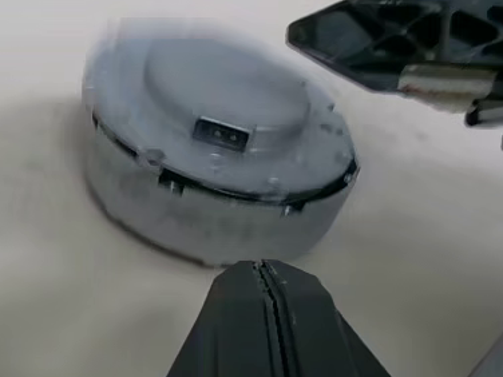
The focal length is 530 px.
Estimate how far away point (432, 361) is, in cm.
16.1
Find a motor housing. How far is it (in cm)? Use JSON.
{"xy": [199, 211], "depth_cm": 14.7}
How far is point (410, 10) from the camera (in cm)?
12.8
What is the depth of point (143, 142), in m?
0.147
